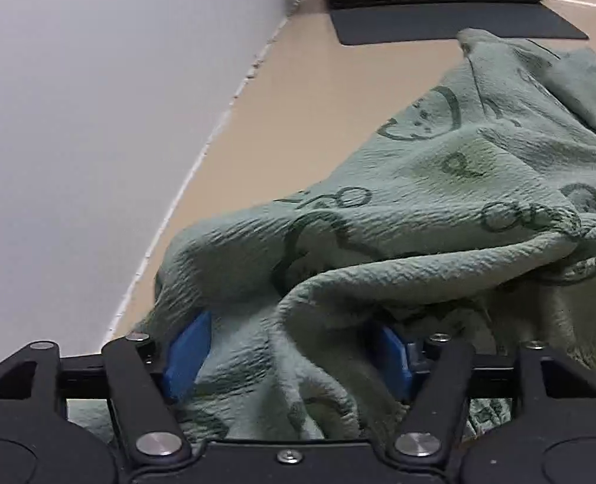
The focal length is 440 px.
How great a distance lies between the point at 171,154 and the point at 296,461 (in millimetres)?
255

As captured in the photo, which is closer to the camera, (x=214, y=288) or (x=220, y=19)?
(x=214, y=288)

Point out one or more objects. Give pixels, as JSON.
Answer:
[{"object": "green printed garment", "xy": [485, 187]}]

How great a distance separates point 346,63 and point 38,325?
328mm

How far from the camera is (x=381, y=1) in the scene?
482 millimetres

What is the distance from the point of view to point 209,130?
33.5 centimetres

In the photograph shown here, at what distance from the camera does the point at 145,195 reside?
256 mm

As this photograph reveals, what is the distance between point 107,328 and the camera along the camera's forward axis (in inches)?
8.70

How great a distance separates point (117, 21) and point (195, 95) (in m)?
0.108

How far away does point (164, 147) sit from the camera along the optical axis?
27.3 centimetres

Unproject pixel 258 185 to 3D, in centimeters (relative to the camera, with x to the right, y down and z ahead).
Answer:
(-2.4, -3.5, 27.0)

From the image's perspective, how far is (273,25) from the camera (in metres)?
0.458

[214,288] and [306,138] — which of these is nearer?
[214,288]

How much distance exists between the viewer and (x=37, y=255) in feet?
0.563

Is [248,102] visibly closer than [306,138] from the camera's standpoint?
No

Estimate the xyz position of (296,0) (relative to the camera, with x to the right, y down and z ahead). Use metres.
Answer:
(-0.001, -0.320, 0.523)

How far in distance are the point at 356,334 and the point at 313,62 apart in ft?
1.021

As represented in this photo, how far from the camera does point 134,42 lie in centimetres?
22.2
